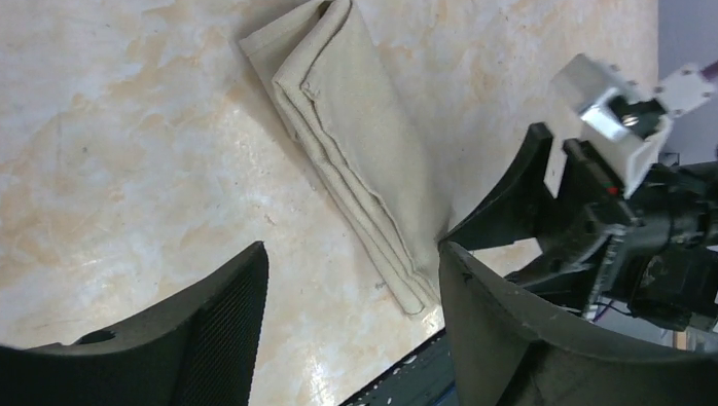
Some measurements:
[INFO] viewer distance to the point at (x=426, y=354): 41.1 centimeters.
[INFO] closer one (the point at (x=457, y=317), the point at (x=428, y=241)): The point at (x=457, y=317).
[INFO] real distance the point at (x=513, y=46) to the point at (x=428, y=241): 20.7 centimeters.
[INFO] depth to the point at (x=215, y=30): 25.6 centimeters.
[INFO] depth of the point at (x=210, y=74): 25.8 centimeters.
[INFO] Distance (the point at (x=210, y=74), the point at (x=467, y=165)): 24.3 centimeters.
